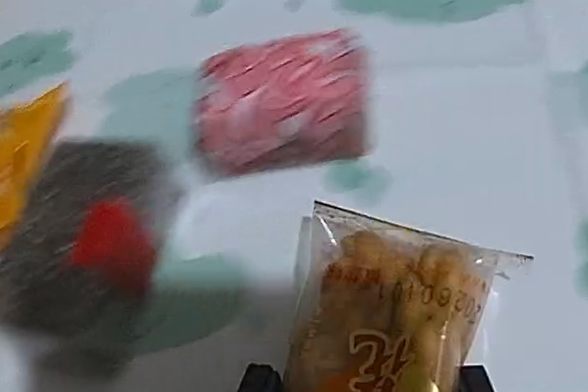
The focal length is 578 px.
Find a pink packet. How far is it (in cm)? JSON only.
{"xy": [285, 100], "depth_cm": 14.9}
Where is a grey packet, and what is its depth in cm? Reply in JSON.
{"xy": [84, 245], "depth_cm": 12.7}
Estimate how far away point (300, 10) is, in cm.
20.4
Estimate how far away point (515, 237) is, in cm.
14.9
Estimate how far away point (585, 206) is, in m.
0.152
